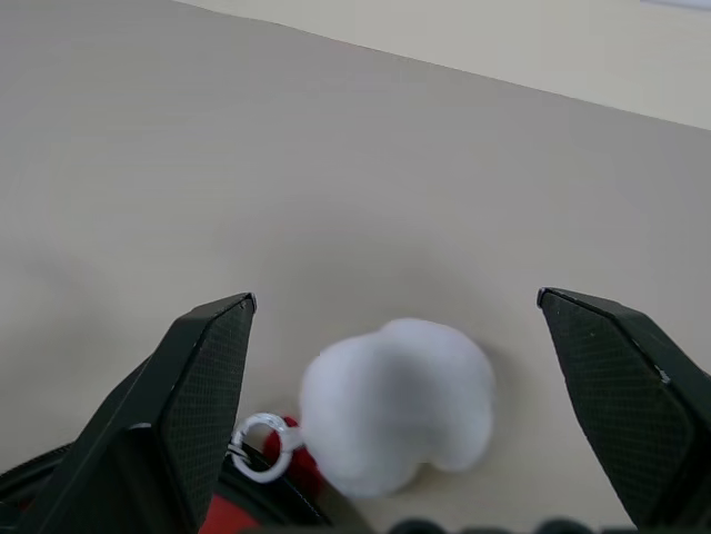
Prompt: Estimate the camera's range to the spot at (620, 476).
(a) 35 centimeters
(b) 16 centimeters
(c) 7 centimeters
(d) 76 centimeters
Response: c

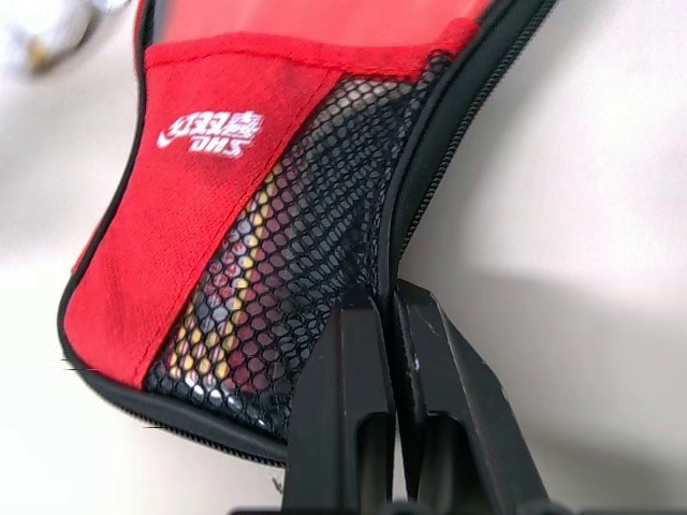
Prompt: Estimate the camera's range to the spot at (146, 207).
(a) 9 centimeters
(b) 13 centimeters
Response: b

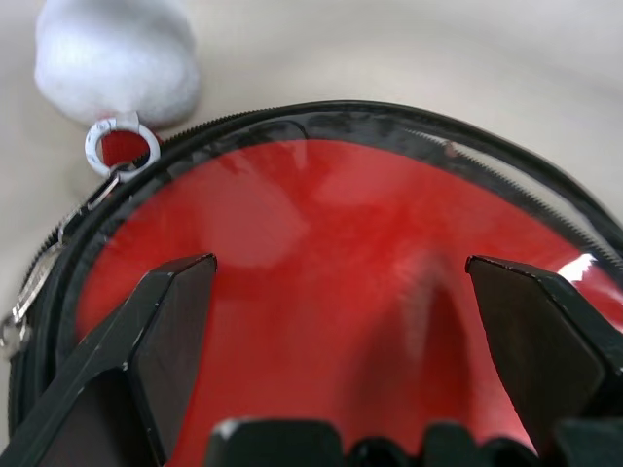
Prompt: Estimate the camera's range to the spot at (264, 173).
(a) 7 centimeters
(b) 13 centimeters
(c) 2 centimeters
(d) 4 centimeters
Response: b

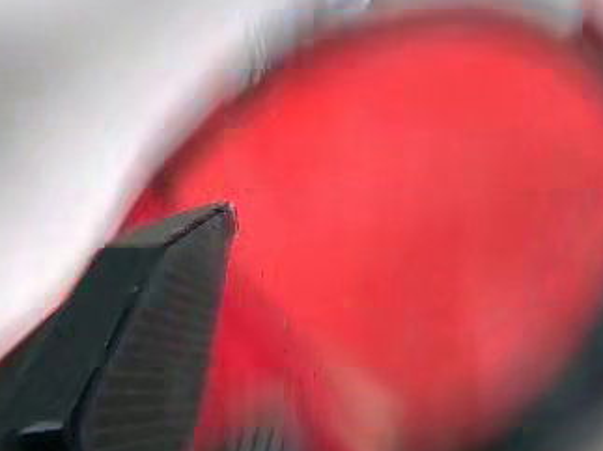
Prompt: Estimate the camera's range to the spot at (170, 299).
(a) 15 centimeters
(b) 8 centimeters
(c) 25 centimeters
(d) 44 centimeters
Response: b

